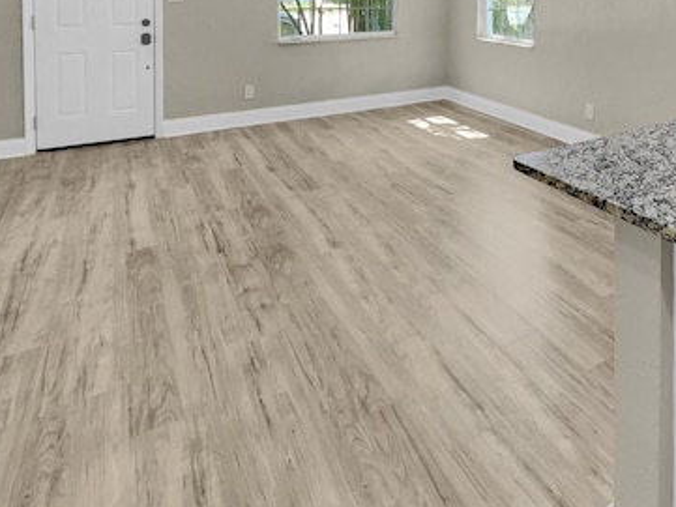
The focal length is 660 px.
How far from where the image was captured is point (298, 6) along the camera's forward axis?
6577mm

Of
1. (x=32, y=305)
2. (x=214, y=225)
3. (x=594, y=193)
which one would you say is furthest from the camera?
(x=214, y=225)

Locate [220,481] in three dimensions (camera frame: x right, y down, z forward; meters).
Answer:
(-0.32, 0.62, 1.90)

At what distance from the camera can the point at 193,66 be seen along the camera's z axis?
6.07 meters

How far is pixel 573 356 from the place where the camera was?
2.40 metres

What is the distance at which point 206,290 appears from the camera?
3085mm

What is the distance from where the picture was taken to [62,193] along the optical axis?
15.0 feet

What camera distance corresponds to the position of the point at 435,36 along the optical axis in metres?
7.30

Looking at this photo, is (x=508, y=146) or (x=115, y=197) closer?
(x=115, y=197)

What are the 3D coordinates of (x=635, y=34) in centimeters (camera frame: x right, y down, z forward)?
(228, -168, 473)

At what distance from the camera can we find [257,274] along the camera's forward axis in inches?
128

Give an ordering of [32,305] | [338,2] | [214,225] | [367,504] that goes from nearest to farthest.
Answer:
1. [367,504]
2. [32,305]
3. [214,225]
4. [338,2]

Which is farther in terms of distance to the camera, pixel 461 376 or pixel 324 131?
pixel 324 131

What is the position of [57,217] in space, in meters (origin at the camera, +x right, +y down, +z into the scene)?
(-1.68, -0.23, 4.12)

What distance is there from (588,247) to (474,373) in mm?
1443

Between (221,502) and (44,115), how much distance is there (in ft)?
15.3

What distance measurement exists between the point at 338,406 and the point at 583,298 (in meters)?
1.30

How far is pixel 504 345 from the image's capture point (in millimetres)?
2506

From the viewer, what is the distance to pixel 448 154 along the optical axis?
537 centimetres

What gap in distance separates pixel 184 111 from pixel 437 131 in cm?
236

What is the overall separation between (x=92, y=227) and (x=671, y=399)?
11.2 ft

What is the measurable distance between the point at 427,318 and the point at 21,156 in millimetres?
4208

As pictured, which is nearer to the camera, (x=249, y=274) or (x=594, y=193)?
(x=594, y=193)
